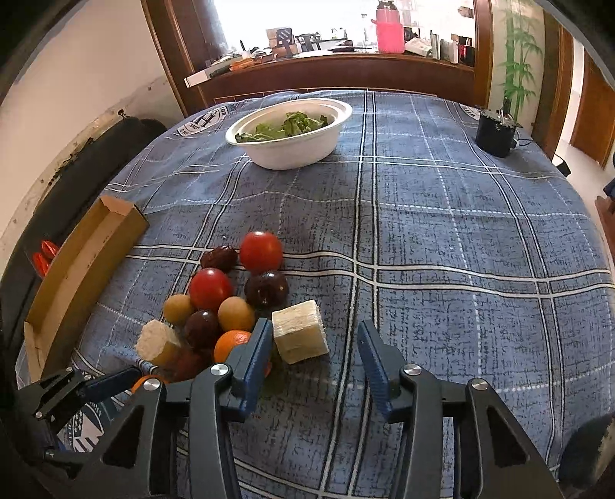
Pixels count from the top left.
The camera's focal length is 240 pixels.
> Which is farther out, pixel x=188, y=99 or pixel x=306, y=323?
pixel x=188, y=99
> Report the point-to-point distance between pixel x=141, y=364 and pixel x=188, y=99.
150.5 cm
> Tell me the distance between pixel x=367, y=269 and pixel x=155, y=123.
145.3 cm
> Is it pixel x=298, y=137 or pixel x=184, y=86 that's farther from the camera?
pixel x=184, y=86
> From where this photo was taken, how far away is pixel x=367, y=269?
16.5 cm
